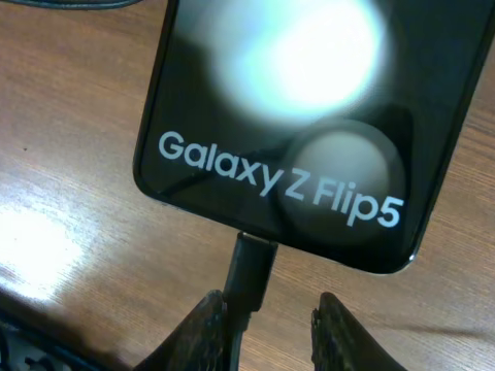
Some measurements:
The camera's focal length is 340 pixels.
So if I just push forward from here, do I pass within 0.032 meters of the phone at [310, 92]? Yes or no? no
